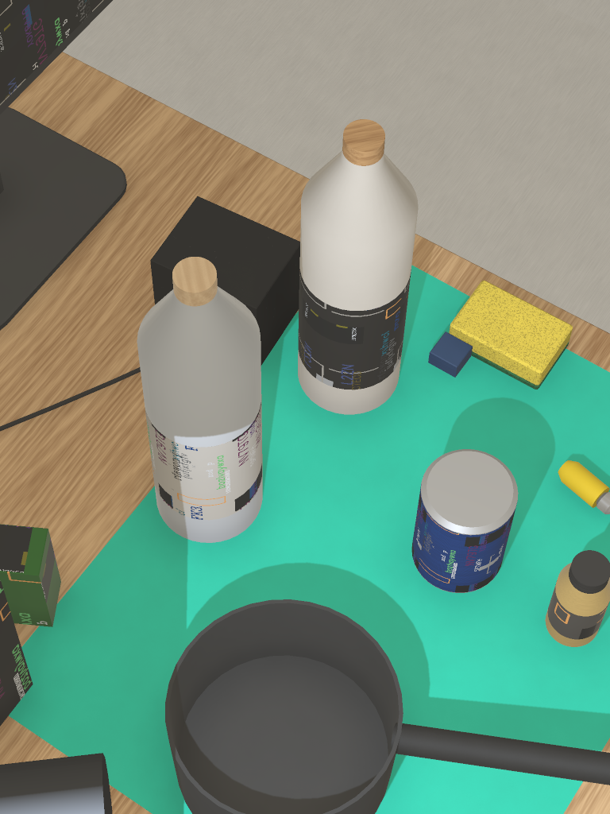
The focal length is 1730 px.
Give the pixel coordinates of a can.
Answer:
(463, 520)

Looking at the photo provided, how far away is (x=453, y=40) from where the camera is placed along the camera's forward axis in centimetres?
292.9

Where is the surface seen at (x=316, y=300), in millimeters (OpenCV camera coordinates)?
(9, -83, 1349)

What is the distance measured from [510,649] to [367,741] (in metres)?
0.14

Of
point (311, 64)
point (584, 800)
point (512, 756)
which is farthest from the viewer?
point (311, 64)

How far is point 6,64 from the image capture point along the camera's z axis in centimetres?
146.0

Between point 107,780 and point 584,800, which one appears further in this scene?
point 584,800

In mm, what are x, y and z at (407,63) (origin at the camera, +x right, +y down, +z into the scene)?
(171, -576, 2901)

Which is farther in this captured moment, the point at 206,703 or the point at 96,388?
the point at 96,388

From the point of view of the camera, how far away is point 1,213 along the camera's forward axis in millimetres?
1567

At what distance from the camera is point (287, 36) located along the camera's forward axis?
2.93 m

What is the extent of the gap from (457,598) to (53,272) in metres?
0.47

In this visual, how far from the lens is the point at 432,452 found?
1454 mm

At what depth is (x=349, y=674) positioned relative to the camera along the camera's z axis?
4.392 feet

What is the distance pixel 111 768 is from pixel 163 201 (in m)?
0.54

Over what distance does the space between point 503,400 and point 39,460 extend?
0.40 metres

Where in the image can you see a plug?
[585,485]

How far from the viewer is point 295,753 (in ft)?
4.30

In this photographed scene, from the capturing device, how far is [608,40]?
2.93 meters
